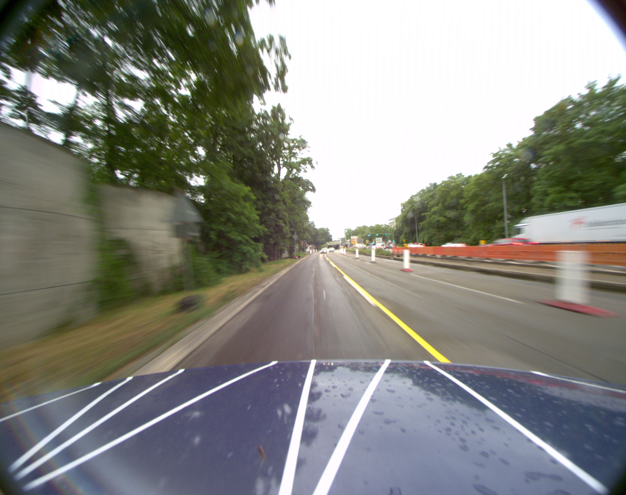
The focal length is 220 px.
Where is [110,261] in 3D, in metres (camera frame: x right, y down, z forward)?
(-5.40, 0.29, 5.81)

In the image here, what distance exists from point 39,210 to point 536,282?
49.7 feet

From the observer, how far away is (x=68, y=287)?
15.5 ft

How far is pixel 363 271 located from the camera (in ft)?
47.9

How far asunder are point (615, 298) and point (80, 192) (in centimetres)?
1453

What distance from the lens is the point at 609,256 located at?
32.2 ft

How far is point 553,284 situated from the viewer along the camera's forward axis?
26.8ft

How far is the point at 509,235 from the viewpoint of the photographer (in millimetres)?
31321

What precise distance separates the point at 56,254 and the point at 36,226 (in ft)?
2.07

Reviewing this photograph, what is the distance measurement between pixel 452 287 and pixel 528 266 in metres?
8.47

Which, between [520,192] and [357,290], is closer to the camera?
[357,290]

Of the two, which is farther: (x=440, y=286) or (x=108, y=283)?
(x=440, y=286)

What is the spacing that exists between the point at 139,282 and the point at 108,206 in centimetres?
264

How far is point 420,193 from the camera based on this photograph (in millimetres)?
61406

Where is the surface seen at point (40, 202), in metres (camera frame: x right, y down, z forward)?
(-5.39, -0.93, 4.32)

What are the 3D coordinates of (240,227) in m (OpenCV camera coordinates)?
(-4.41, -1.36, 13.11)

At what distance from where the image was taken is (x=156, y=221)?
832cm

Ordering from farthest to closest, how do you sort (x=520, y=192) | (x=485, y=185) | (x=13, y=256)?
1. (x=485, y=185)
2. (x=520, y=192)
3. (x=13, y=256)

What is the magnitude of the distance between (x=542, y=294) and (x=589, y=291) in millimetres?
2140

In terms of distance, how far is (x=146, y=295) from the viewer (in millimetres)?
7636

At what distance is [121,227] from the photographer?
7322 mm

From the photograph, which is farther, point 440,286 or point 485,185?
point 485,185

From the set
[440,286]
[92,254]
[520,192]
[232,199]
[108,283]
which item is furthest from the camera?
[520,192]
